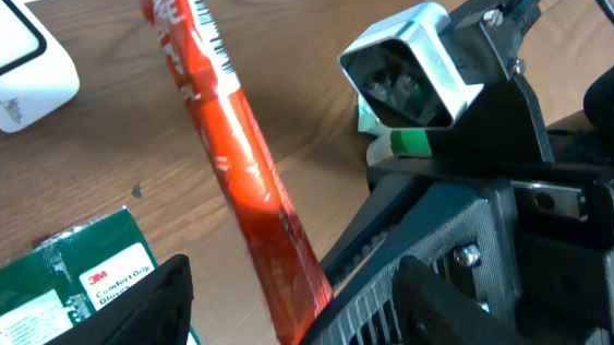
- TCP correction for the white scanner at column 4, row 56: Left 26 cm; up 1 cm
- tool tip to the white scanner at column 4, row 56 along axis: 26 cm
